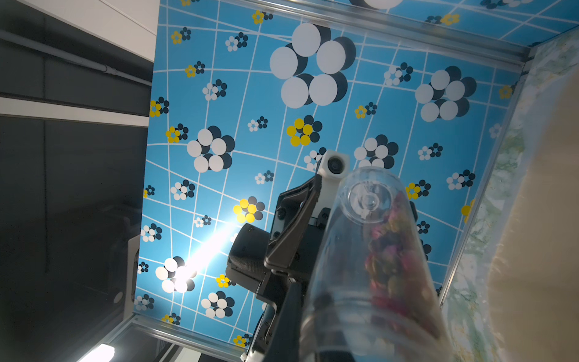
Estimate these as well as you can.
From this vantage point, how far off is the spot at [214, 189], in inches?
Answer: 26.5 inches
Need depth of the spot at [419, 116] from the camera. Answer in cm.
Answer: 52.2 centimetres
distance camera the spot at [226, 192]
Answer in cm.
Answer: 66.8 centimetres
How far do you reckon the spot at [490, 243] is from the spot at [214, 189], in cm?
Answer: 71.7 centimetres
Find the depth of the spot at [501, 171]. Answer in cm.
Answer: 41.8 centimetres
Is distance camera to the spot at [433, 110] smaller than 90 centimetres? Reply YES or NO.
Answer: YES
